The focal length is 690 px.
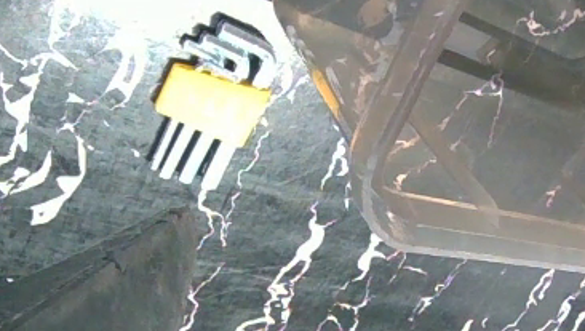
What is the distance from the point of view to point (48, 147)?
0.766 feet

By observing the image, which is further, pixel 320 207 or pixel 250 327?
pixel 250 327

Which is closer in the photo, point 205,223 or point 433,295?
point 205,223

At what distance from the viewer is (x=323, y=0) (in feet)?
0.62

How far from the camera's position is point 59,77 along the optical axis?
222mm

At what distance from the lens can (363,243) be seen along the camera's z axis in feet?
1.02

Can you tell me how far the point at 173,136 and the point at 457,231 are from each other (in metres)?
0.12

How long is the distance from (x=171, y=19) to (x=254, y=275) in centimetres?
12.0

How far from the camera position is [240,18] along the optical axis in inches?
9.05

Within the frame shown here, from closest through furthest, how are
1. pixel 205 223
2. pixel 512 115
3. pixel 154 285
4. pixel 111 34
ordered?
pixel 154 285, pixel 111 34, pixel 205 223, pixel 512 115

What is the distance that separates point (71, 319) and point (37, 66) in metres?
0.13

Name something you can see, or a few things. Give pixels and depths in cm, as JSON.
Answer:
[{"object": "translucent lid", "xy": [493, 40], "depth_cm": 27.2}]

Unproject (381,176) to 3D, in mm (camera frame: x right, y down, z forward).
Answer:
(20, 2, 152)

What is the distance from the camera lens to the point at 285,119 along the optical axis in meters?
0.26

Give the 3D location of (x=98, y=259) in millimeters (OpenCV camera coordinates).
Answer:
(-30, 15, 115)

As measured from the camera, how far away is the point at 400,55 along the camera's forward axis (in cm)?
14.1

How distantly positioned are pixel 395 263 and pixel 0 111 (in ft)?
0.60

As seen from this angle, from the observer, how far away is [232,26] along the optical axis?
0.23m
